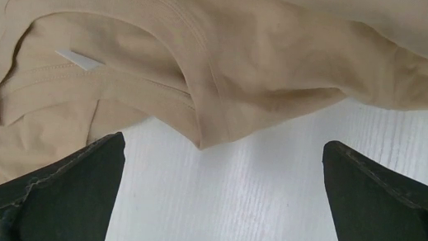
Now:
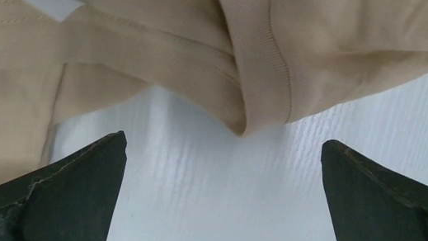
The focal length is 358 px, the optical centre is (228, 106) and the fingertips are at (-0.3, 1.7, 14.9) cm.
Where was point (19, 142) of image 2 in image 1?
[71, 146]
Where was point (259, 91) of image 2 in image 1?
[209, 119]
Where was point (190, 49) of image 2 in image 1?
[166, 91]
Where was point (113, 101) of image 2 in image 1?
[125, 123]
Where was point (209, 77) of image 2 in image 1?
[180, 109]
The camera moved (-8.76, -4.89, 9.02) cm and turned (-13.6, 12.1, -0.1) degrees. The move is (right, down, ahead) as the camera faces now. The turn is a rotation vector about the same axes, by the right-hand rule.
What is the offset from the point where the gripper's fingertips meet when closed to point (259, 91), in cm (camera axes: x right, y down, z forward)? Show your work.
Match in image 1: (209, 119)
Lens distortion: small
With the camera's turn undone = (209, 119) rotated by (13.6, -12.1, 0.1) degrees = (130, 32)
Disparity in x = 130 - 259 = -129 px
Pixels from centre = 130 - 228 = -98 px
Depth = (focal length * move right - pixels from centre * move ahead) / disparity = (358 * (-8.76) - (-98) * 9.02) / (-129) = (-3136.08 - (-883.96)) / (-129) = -2252.12 / (-129) = 17.5 cm
Right of the camera = (x - centre x) * depth / focal length = (259 - 228) * 17.5 / 358 = 1.5 cm
Down from the camera = (y - centre y) * depth / focal length = (91 - 106) * 17.5 / 358 = -0.7 cm
From the fingertips = (right, down, depth) - fingertips = (1.5, -0.7, 17.5) - (-0.3, 1.7, 14.9) = (1.8, -2.4, 2.6) cm
Would the fingertips close on that exact spot? no
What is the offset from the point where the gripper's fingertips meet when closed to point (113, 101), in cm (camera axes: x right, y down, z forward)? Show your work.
Match in image 1: (125, 123)
Lens distortion: small
With the camera's turn undone = (125, 123) rotated by (13.6, -12.1, 0.1) degrees = (33, 34)
Disparity in x = 33 - 113 = -80 px
Pixels from centre = 33 - 228 = -195 px
Depth = (focal length * move right - pixels from centre * move ahead) / disparity = (358 * (-8.76) - (-195) * 9.02) / (-80) = (-3136.08 - (-1758.9)) / (-80) = -1377.18 / (-80) = 17.2 cm
Right of the camera = (x - centre x) * depth / focal length = (113 - 228) * 17.2 / 358 = -5.5 cm
Down from the camera = (y - centre y) * depth / focal length = (101 - 106) * 17.2 / 358 = -0.2 cm
From the fingertips = (right, down, depth) - fingertips = (-5.5, -0.2, 17.2) - (-0.3, 1.7, 14.9) = (-5.2, -1.9, 2.3) cm
Would the fingertips close on that exact spot? no
